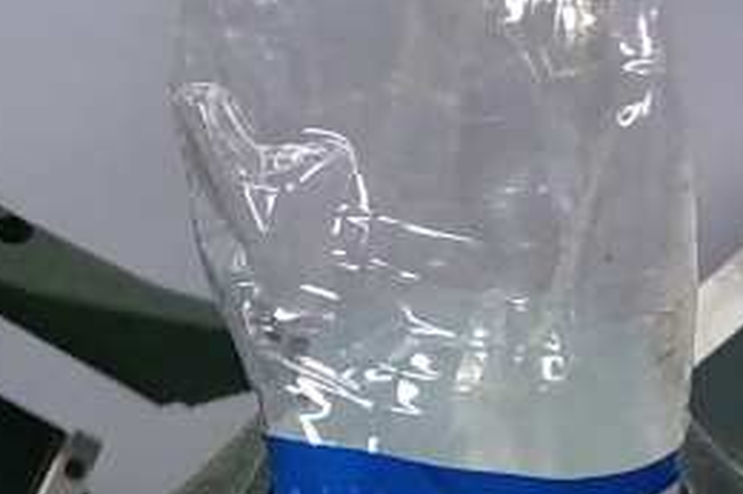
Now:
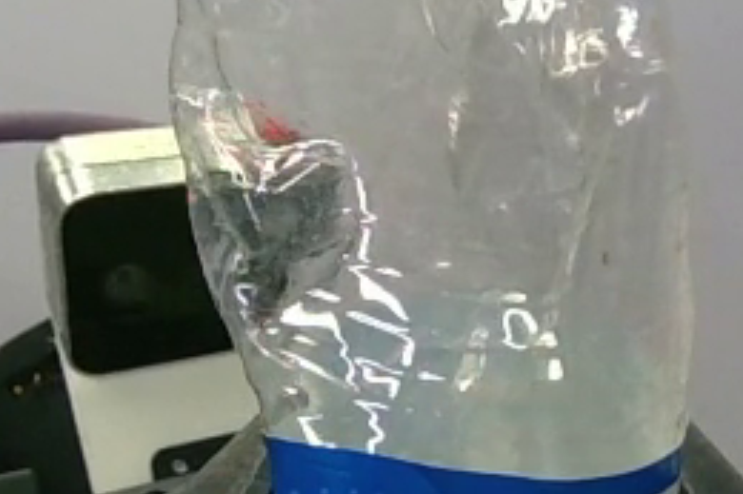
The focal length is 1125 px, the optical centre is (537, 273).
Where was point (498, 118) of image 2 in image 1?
moved
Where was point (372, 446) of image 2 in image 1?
moved
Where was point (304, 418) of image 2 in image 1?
moved
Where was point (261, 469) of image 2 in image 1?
on the gripper
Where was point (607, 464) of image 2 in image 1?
moved
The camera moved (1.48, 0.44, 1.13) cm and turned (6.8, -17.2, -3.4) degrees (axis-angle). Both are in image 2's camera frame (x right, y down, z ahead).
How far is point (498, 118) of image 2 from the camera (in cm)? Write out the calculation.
In image 1: it moved, so can't triangulate
Estimated depth ≈ 10.0 cm
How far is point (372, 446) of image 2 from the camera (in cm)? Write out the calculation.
In image 1: it moved, so can't triangulate
Estimated depth ≈ 10.0 cm
